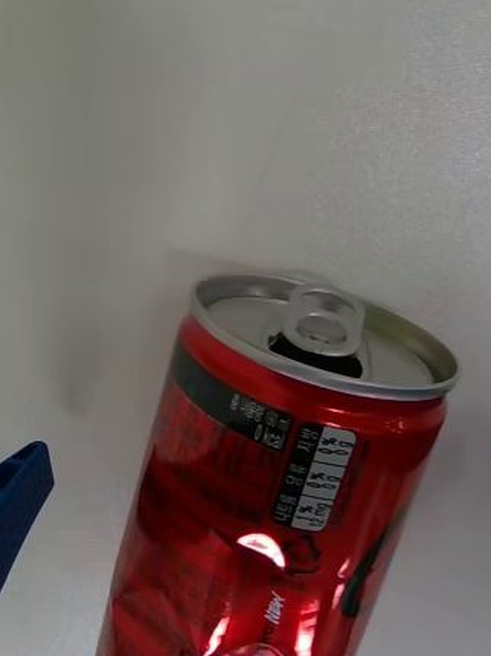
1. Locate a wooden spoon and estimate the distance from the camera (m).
Can't see any wooden spoon
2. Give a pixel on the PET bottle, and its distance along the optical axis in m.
Not in the image
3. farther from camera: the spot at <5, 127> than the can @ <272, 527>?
Yep
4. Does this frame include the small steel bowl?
Nope
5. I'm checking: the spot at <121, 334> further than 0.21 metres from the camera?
Nope
